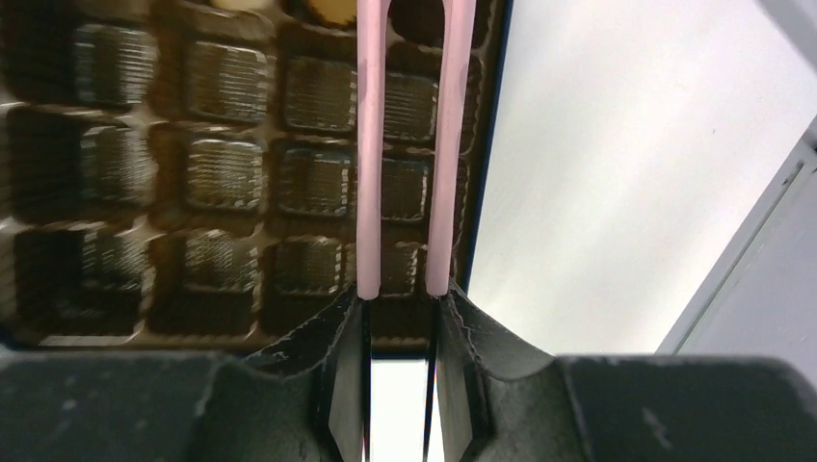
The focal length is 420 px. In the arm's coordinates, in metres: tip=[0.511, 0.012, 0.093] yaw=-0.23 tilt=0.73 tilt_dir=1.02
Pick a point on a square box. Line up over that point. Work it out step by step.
Square box: at (316, 170)
Going straight down, the gripper lands at: (383, 258)
Error right in the picture ~ -0.026 m
Error up in the picture ~ 0.037 m
Picture right, in the arm's axes = (cos(yaw), sin(yaw)) = (cos(-0.23), sin(-0.23)) = (0.974, -0.228)
Picture up, in the arm's axes = (-sin(yaw), cos(yaw)) = (0.228, 0.974)
Move = error right * picture right + error up * picture up = -0.026 * (0.974, -0.228) + 0.037 * (0.228, 0.974) = (-0.017, 0.042) m
Goal = tip + move = (0.511, 0.012) + (-0.017, 0.042) = (0.494, 0.054) m
Distance to move = sqrt((-0.017)**2 + 0.042**2) = 0.045 m
Lined up to begin with (within 0.02 m)? 0.045 >= 0.02, so no
